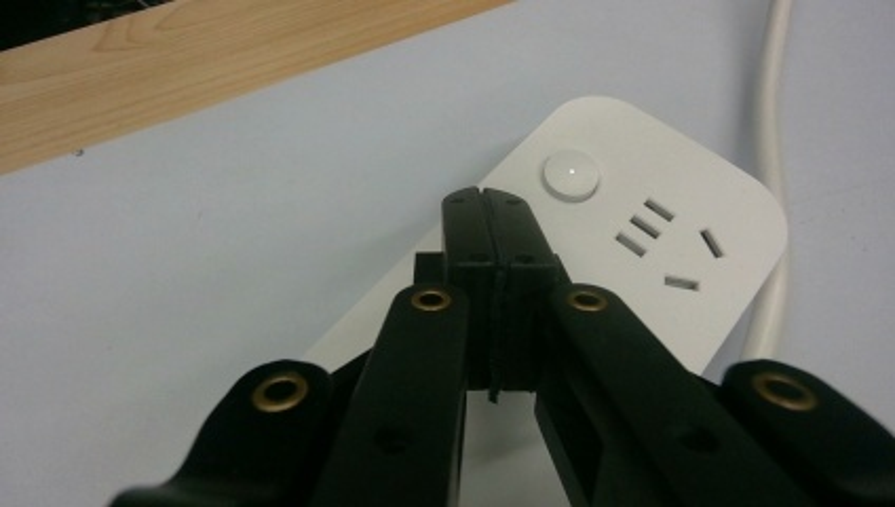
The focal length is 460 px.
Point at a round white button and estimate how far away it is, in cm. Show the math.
Position in the image: (570, 174)
Edges: (543, 176), (598, 176)
Size in pixels = 598 - 543 = 55 px
True size: about 1.4 cm
Distance = focal length * true size / size in pixels = 460 * 1.4 / 55 = 11.7 cm
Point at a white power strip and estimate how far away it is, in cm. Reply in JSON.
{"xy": [636, 241], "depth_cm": 11.4}
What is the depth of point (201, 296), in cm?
14.4
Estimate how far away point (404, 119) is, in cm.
16.9
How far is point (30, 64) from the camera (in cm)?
21.9
